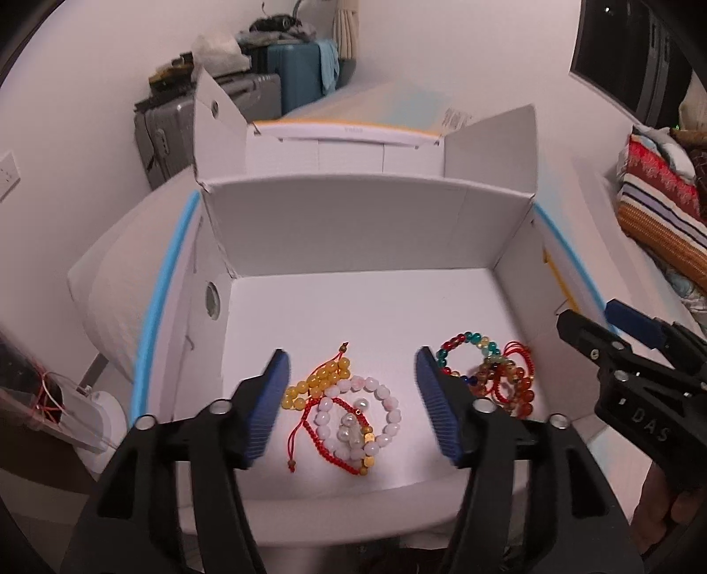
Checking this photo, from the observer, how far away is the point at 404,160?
1.382 feet

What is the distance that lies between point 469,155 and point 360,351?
0.34 m

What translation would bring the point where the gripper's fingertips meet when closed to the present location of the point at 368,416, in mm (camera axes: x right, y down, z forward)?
(15, 70, 78)

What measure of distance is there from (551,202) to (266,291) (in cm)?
71.2

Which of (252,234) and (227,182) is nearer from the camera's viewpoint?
(227,182)

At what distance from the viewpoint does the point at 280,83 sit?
0.69 metres

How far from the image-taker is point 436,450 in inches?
7.60

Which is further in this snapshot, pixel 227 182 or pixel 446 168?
pixel 446 168

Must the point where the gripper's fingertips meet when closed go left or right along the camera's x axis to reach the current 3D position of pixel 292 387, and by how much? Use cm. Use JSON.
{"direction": "left", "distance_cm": 4.8}

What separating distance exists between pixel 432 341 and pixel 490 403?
189 millimetres

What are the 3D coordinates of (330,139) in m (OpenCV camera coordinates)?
(-0.033, -0.244, 0.391)

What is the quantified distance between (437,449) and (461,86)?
1297 mm

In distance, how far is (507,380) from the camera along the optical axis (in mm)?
231

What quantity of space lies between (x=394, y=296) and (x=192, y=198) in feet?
0.71

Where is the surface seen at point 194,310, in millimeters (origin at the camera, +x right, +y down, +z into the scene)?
(-114, 15, 174)

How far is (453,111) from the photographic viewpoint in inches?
33.97

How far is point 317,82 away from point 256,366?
108.5 centimetres

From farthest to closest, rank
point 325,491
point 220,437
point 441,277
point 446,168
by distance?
point 446,168
point 441,277
point 325,491
point 220,437

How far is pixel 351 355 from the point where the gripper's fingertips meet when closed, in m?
0.11

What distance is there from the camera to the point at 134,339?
232mm

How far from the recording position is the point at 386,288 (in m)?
0.29

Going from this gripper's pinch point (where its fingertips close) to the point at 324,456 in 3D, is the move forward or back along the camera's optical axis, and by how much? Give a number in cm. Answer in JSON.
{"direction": "forward", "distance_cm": 5.4}

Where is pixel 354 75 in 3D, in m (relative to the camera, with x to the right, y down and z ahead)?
(0.015, -1.037, 1.012)

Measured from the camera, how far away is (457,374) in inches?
8.96

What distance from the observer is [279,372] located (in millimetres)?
101

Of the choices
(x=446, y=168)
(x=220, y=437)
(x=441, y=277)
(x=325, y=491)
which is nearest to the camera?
(x=220, y=437)

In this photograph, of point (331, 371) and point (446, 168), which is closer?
point (331, 371)
